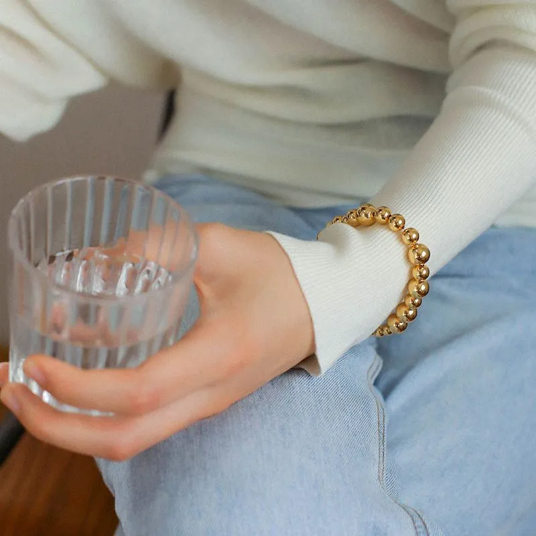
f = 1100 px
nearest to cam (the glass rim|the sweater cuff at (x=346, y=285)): the glass rim
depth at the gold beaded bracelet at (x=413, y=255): 56.2 cm
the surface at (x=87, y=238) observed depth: 54.5 cm
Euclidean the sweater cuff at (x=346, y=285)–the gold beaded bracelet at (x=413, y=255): 4.5 cm
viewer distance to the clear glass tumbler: 51.9 cm
